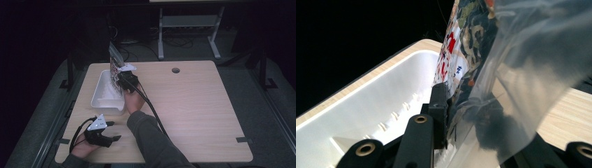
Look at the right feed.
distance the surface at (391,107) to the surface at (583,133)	313 millimeters
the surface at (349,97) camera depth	195 millimeters
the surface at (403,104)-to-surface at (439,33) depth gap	1034 millimeters
